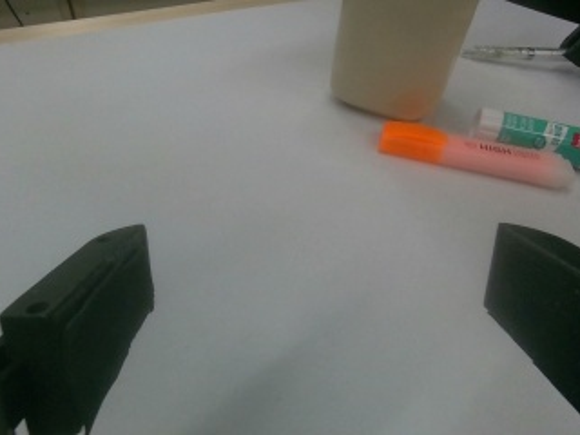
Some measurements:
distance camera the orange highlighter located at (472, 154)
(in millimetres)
Looks like 250 millimetres.

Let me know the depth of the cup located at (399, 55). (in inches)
It's 10.1 inches away.

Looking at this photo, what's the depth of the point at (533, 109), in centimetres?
About 32.8 centimetres from the camera.

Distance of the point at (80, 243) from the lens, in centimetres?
Around 18.9 centimetres.

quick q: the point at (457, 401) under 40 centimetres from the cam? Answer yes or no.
Yes.

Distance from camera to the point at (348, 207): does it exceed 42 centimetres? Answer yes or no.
No.

